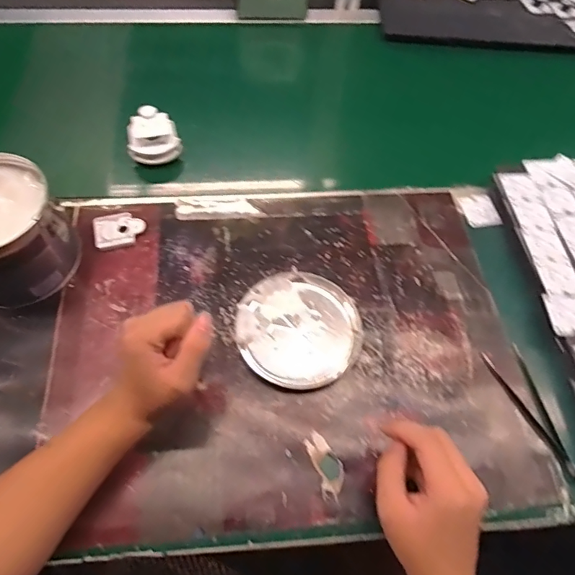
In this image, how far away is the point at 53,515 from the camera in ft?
1.228

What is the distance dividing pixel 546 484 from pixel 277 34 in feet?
2.672

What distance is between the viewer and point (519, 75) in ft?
2.666

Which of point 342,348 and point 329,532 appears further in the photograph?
point 342,348

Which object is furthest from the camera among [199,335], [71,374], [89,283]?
[89,283]

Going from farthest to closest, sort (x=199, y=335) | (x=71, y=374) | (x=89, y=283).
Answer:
(x=89, y=283)
(x=71, y=374)
(x=199, y=335)

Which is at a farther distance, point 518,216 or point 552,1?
point 552,1

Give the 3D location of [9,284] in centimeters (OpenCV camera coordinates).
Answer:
(-28.3, -0.3, 46.2)

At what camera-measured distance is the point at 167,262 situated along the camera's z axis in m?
0.534

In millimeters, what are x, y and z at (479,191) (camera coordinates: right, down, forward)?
(255, -128, 622)

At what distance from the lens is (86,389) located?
461 mm

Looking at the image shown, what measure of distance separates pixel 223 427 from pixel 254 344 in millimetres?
89

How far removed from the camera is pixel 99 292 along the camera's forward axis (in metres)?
0.507

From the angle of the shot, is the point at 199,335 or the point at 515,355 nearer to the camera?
the point at 199,335

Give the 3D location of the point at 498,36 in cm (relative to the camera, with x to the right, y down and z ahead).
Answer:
(36.5, -43.6, 80.2)

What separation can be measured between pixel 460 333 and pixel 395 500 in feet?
0.671

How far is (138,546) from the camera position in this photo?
0.394m

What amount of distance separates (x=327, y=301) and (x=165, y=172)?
12.17 inches

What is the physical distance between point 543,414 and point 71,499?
440 millimetres

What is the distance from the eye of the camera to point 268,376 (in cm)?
47.5

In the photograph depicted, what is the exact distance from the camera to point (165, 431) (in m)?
0.446

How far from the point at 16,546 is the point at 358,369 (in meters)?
0.329

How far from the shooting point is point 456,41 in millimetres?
803
